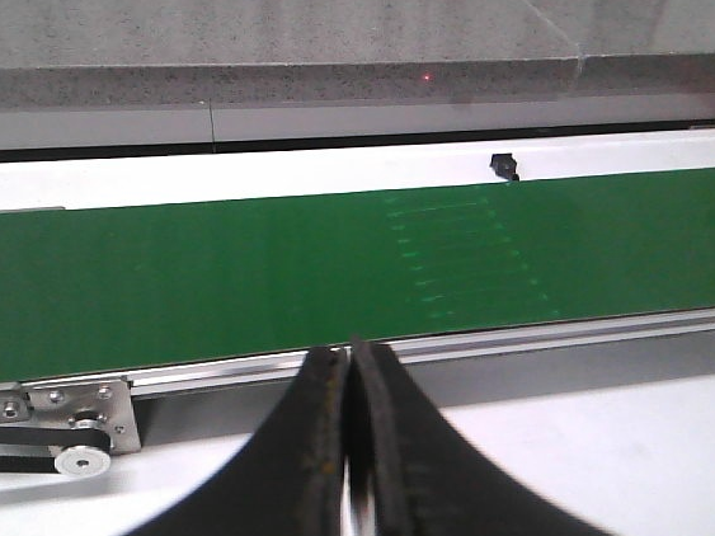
> closest to cam between pixel (117,488) and pixel (22,231)?
Pixel (117,488), I think.
> closest to cam between pixel (55,495) and pixel (680,36)?
Pixel (55,495), I think.
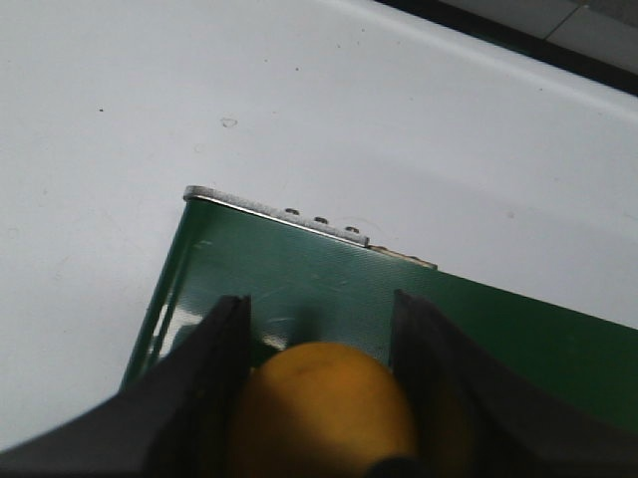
> closest to cam between pixel (23,392) and pixel (188,21)?
Pixel (23,392), I think.
> closest to cam between pixel (137,320) and pixel (483,171)?
Pixel (137,320), I think.
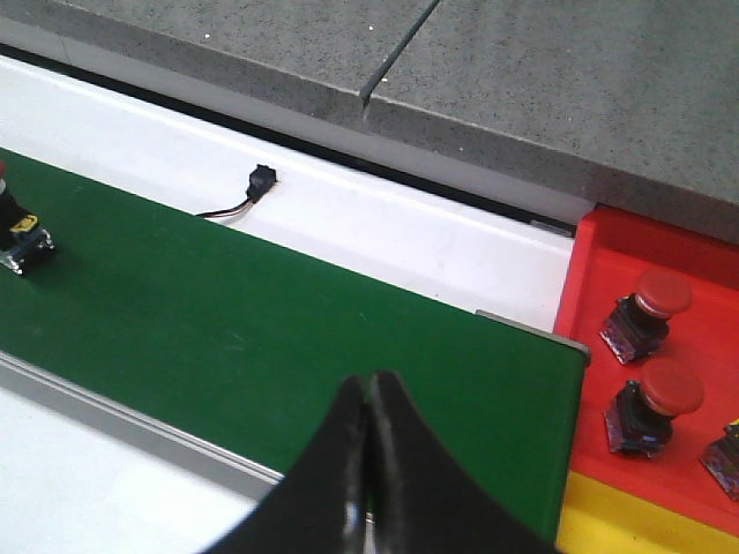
> closest to cam between pixel (702,104) and pixel (597,382)?
Pixel (597,382), I think.
> closest to cam between pixel (350,165) and pixel (588,496)?
Pixel (588,496), I think.
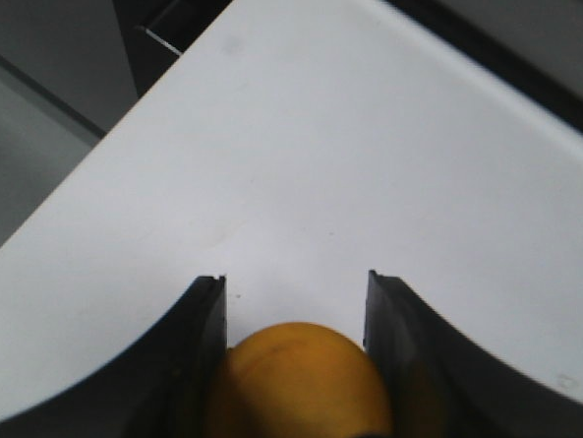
> closest to cam between pixel (508,408) and pixel (300,9)?
Pixel (508,408), I think.
> closest to cam between pixel (370,132) and pixel (121,409)?
Pixel (121,409), I think.
